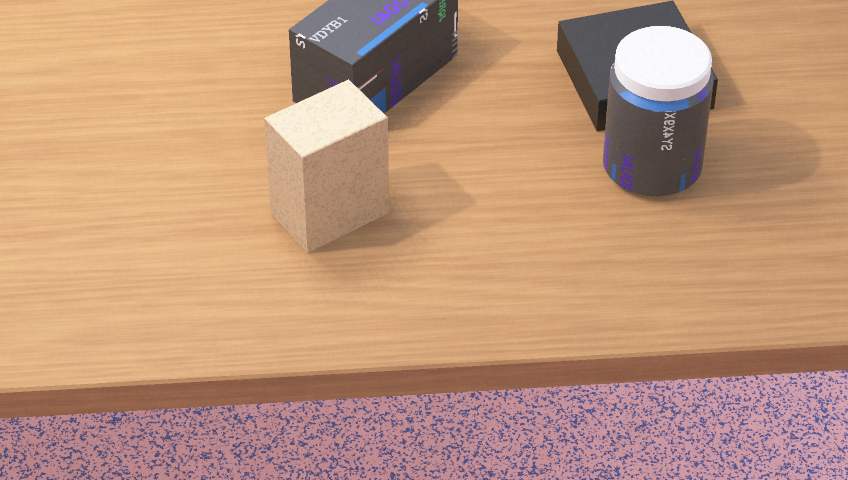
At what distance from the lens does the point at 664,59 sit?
58.46 inches

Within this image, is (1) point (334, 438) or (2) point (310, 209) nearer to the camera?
(2) point (310, 209)

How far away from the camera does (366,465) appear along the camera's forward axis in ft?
7.044

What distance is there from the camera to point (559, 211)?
1.533m

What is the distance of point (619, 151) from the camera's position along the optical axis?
152.2 cm

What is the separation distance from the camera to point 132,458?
2.153 meters

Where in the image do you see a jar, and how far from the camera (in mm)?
(658, 111), 1478 mm

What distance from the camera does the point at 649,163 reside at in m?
1.513

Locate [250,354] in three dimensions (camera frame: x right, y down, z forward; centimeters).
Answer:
(-11.6, 7.7, 143.8)

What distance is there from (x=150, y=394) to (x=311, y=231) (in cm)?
16.2

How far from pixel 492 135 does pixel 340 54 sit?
132 millimetres

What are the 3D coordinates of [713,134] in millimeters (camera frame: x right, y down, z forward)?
(214, -78, 1590)

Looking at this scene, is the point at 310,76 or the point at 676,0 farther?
the point at 676,0

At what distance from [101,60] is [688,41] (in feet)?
1.496

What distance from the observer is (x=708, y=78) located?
1.486 metres

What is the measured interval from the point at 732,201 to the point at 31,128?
0.517 m

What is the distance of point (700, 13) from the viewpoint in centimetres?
168.7

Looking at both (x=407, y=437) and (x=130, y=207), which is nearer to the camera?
(x=130, y=207)
